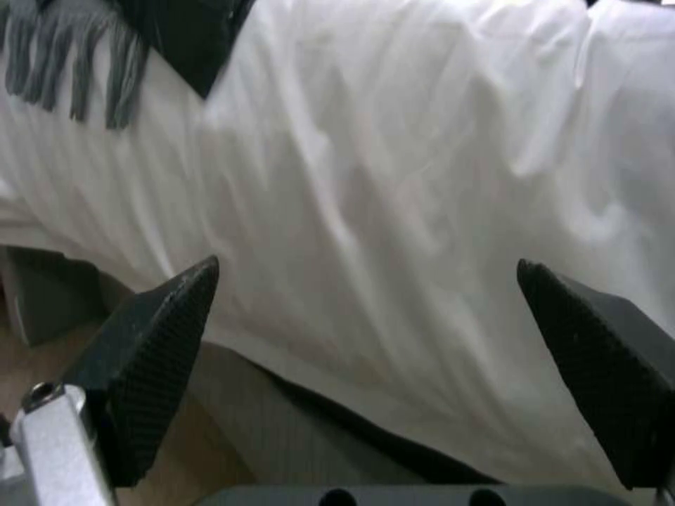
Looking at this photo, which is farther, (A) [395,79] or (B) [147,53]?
(B) [147,53]

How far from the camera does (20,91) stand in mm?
406

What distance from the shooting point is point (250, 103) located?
0.972 feet

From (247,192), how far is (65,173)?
26.9 cm

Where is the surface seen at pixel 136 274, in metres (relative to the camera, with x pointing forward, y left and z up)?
(0.393, 0.231, -0.019)

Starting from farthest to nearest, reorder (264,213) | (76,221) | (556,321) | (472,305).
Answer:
(76,221) → (264,213) → (472,305) → (556,321)

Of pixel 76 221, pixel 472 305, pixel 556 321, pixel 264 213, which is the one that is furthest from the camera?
pixel 76 221

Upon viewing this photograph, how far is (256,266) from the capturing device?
1.010 feet

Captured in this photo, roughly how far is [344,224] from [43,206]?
16.97 inches

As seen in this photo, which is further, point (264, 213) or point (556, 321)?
point (264, 213)

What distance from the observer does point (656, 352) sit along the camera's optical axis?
76 millimetres

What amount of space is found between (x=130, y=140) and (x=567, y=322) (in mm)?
399

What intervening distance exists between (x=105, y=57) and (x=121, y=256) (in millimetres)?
163

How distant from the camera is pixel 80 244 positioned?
0.448 m

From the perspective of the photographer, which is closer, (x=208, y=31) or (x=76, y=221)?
(x=208, y=31)

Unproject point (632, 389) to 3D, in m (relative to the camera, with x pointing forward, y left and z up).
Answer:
(0.076, -0.067, -0.023)

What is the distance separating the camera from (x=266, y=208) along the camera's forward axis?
0.292 metres

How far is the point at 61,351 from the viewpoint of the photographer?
22.56 inches

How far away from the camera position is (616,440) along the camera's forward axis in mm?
81

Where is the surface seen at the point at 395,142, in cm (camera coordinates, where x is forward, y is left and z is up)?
(23.6, -4.0, 5.7)

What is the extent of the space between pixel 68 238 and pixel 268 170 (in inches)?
13.65

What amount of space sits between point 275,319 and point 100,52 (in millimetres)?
295

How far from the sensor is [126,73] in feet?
1.160
